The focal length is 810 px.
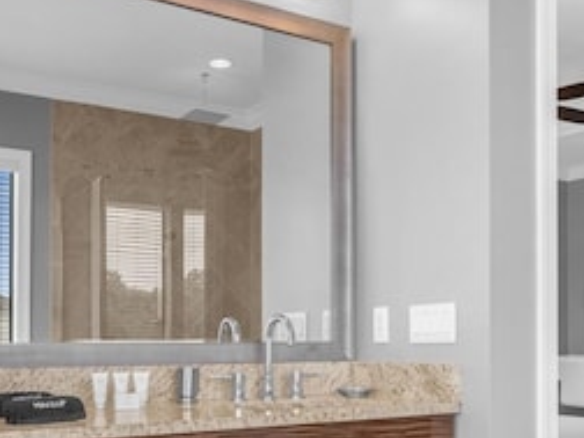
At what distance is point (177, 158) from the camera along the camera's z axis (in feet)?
8.37

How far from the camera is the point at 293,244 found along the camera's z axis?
2.68 metres

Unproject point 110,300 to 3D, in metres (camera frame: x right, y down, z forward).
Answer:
(-0.52, 0.24, 2.35)

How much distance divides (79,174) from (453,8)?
1175mm

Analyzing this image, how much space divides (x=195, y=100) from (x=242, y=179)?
28 centimetres

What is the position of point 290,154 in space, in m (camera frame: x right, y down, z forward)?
(0.00, -0.21, 2.73)

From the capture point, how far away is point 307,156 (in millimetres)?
2748

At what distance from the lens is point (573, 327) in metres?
7.92

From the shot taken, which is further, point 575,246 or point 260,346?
point 575,246

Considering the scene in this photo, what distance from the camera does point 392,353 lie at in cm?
256

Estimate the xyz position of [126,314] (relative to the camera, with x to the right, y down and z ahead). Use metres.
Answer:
(-0.48, 0.28, 2.38)

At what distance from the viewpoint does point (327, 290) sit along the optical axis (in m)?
2.70

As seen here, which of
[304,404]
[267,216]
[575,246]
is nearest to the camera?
[304,404]

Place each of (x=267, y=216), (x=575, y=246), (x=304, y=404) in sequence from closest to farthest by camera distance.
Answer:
(x=304, y=404), (x=267, y=216), (x=575, y=246)

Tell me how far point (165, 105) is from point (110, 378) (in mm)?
853

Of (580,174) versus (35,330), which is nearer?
(35,330)

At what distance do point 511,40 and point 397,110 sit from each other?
43 centimetres

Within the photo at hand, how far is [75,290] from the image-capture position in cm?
230

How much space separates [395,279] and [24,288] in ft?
3.63

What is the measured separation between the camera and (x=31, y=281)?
2.25 metres

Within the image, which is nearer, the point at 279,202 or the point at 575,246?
the point at 279,202

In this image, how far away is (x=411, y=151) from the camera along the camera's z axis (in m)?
2.55

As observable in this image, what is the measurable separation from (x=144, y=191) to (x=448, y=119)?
3.02ft
